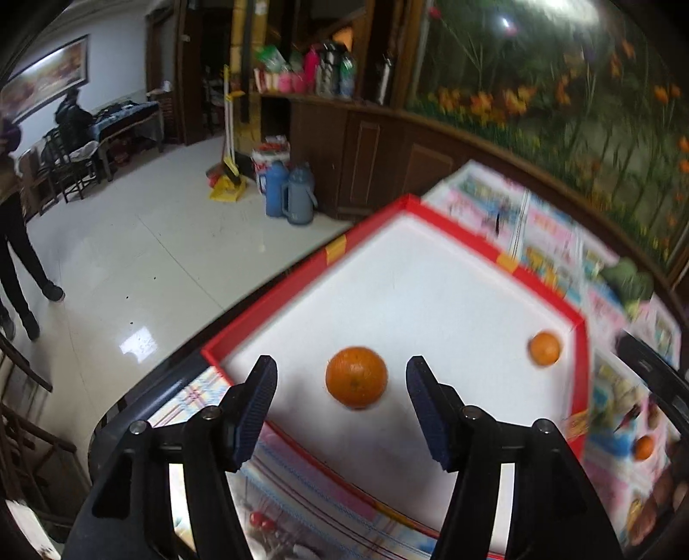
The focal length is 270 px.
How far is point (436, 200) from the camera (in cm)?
35.0
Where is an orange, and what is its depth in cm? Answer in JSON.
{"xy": [355, 374], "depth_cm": 13.4}
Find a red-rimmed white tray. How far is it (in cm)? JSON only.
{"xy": [408, 284], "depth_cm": 22.4}
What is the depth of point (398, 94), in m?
1.041
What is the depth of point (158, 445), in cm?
5.8
